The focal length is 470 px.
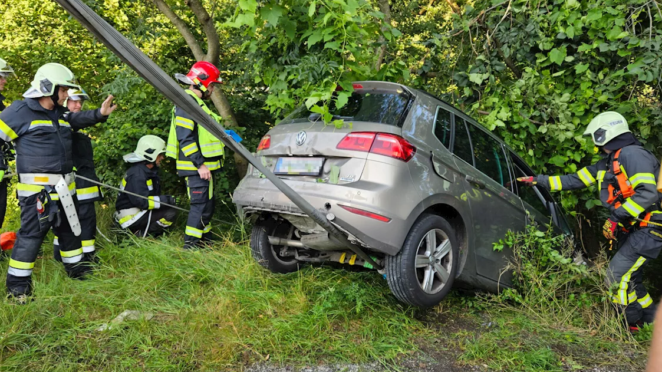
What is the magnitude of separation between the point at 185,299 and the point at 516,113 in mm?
3685

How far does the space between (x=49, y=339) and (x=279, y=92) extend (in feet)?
7.92

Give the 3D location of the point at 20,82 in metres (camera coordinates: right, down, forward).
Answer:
(-5.67, -1.89, 8.61)

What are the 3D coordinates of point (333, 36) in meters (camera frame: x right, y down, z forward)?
(0.02, -1.10, 3.44)

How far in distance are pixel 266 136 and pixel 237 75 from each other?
14.0 ft

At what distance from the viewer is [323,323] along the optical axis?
3.28m

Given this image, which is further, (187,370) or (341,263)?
(341,263)

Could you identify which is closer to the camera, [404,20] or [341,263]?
[341,263]

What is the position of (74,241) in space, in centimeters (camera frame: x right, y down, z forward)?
(-237, 51, 436)

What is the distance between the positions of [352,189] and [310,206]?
32 centimetres

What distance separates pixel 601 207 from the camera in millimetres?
6937

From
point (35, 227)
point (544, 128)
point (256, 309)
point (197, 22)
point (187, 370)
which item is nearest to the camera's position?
point (187, 370)

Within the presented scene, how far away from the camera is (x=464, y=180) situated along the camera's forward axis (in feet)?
11.5

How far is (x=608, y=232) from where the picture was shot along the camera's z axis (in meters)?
4.33

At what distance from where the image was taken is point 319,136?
321 cm

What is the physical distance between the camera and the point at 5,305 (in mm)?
3582

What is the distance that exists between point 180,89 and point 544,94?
399 centimetres

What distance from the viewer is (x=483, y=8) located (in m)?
5.36

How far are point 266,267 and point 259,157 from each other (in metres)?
0.92

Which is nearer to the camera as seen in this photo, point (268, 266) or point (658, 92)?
point (268, 266)

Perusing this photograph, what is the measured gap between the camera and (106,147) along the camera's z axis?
6.20m

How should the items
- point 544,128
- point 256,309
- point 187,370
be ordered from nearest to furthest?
1. point 187,370
2. point 256,309
3. point 544,128

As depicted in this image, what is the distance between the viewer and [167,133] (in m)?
6.48
